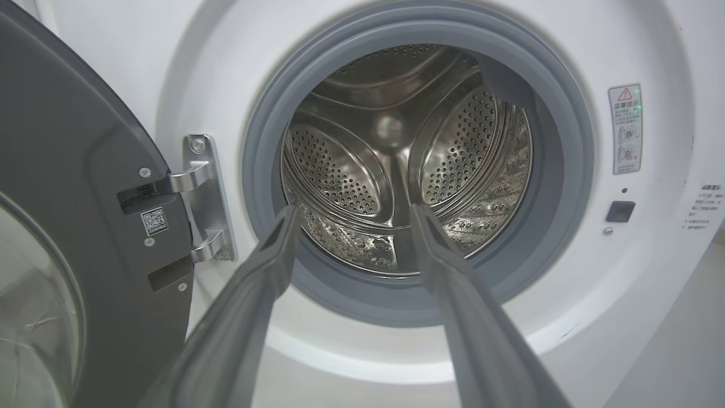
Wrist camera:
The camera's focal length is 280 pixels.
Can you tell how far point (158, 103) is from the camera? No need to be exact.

Depth: 24 centimetres.

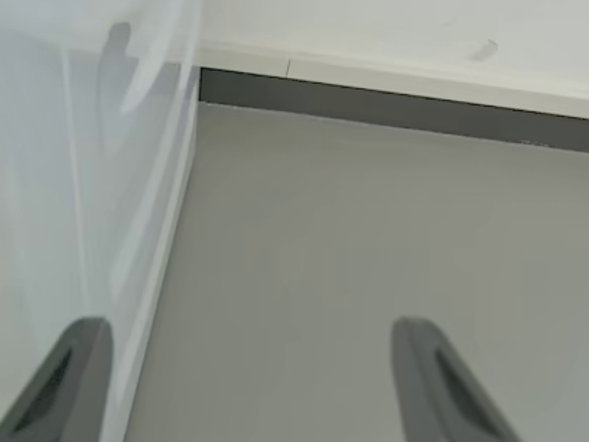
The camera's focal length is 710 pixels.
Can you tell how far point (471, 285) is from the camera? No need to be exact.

Depth: 69 centimetres.

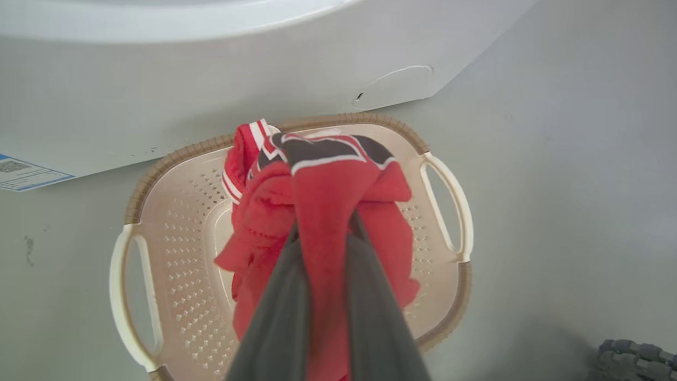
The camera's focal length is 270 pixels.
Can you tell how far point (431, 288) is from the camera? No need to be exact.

Depth: 32 centimetres.

